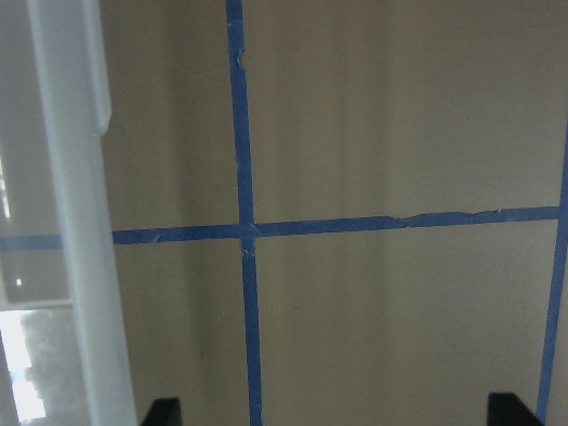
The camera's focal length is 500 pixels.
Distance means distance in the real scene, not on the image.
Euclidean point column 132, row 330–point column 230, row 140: 0.154 meters.
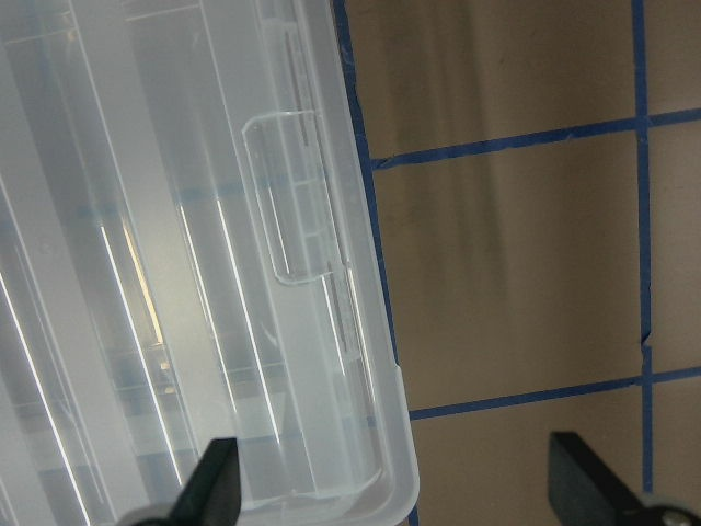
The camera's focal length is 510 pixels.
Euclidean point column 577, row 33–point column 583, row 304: 0.233 meters.
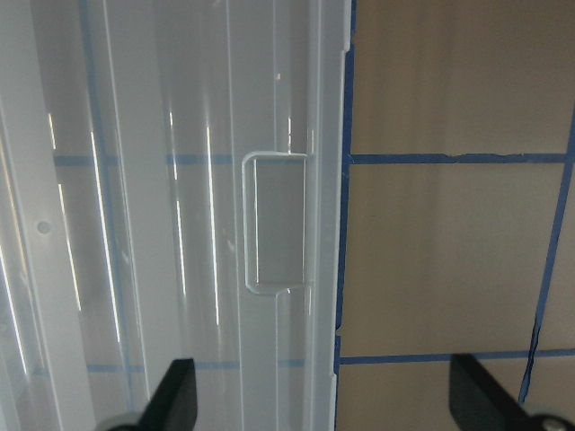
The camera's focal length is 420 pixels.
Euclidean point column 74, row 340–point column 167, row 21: 0.352 meters.
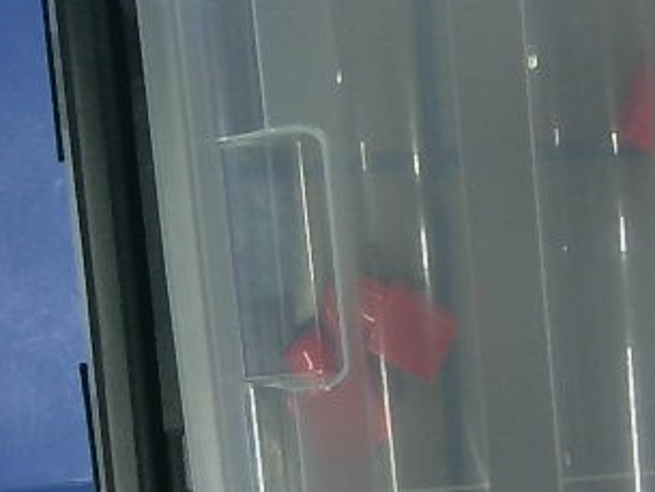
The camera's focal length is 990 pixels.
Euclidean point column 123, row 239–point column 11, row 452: 0.269 meters.
